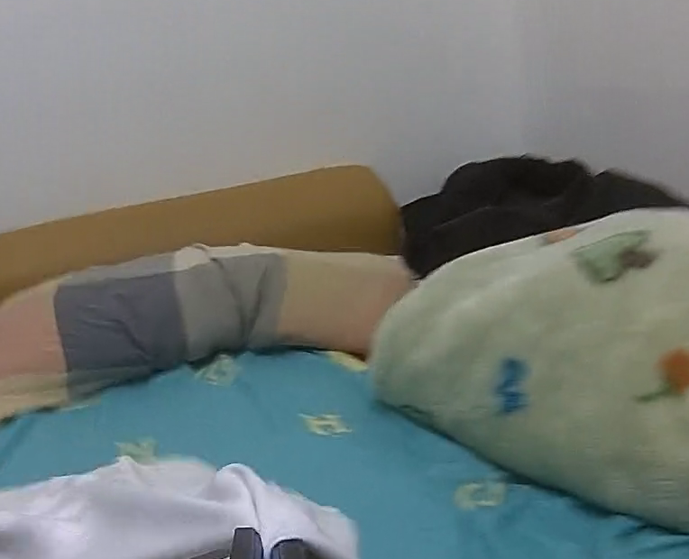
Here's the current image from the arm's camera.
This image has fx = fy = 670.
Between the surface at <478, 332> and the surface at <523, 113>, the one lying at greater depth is the surface at <523, 113>.
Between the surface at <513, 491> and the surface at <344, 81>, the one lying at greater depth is the surface at <344, 81>.
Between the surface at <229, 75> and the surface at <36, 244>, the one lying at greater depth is the surface at <229, 75>.
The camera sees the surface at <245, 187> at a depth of 4.1 feet.
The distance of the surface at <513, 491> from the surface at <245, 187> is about 2.7 feet.
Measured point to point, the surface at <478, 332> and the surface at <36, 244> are 2.6 feet apart.
